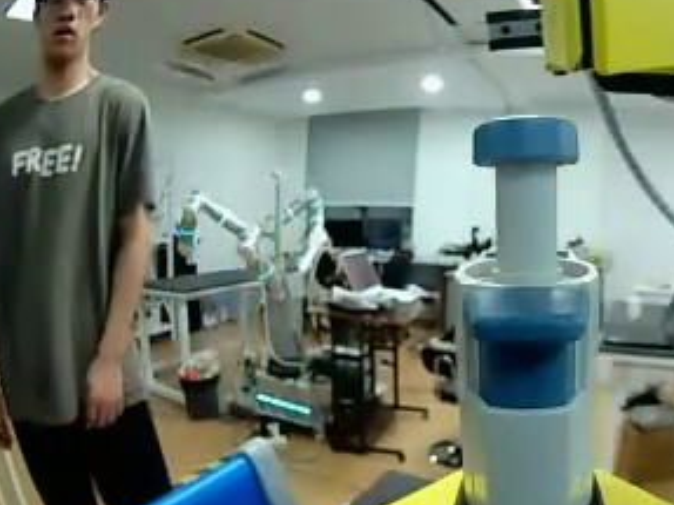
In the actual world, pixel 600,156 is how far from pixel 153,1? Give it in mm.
4356 mm
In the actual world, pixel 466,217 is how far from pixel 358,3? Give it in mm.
3054 mm
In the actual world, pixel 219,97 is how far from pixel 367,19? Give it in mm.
2501 mm
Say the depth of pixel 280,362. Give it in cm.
286.4 cm
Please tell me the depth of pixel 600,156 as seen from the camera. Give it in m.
4.523 m
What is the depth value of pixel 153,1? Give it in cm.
295.5 cm
